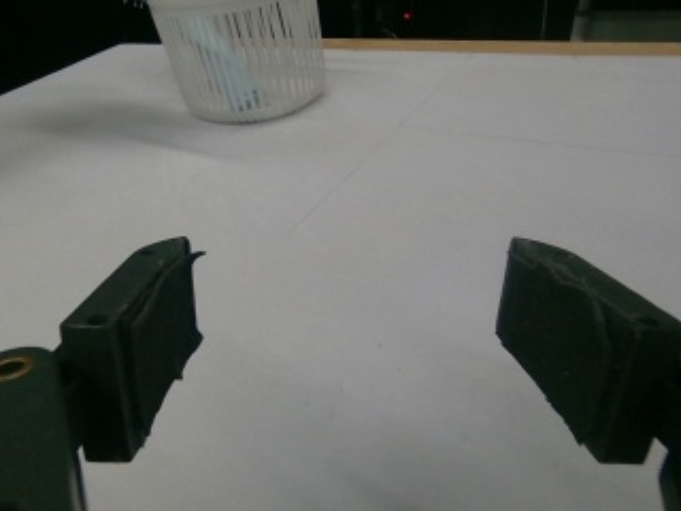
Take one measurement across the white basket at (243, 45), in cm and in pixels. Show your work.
Real size ≈ 11.6 cm
Edges: (171, 61), (322, 61)
Size in the image = 322 - 171 = 151 px
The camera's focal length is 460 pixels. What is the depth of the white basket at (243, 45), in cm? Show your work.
Distance = focal length × real size / size in the image = 460 × 11.6 / 151 = 35.3 cm
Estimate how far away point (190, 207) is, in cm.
27.5
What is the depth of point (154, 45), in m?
0.605
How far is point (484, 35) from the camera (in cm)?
156.7
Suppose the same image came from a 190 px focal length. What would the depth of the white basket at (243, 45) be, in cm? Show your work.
Distance = focal length × real size / size in the image = 190 × 11.6 / 151 = 14.6 cm
